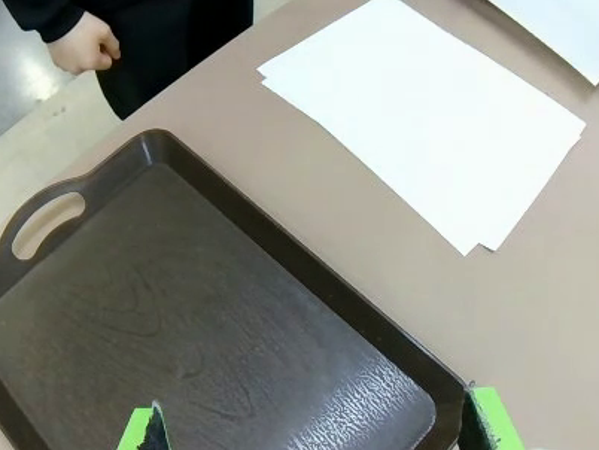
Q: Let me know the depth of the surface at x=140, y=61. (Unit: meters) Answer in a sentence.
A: It's roughly 0.800 metres from the lens.
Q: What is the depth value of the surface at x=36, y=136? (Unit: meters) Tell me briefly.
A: Estimated at 1.665 metres.
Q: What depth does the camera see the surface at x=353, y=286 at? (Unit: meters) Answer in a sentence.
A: The depth is 0.458 metres.
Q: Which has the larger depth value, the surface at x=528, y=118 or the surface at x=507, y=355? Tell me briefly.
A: Looks like the surface at x=528, y=118.
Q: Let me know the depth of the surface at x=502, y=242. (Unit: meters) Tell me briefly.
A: 0.476 metres or so.
